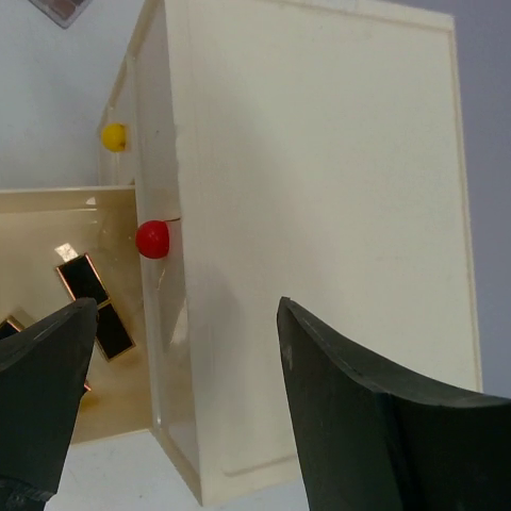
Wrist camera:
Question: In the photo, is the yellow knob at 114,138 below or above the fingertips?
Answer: Above

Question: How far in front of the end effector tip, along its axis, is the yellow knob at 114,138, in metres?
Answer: 0.157 m

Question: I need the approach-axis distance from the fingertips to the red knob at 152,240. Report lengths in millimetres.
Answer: 54 mm

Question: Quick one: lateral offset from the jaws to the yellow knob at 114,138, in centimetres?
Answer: Left 5.4 cm

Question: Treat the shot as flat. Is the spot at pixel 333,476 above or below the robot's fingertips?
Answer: Below

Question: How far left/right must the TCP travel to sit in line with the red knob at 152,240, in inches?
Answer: Left 0.7 in

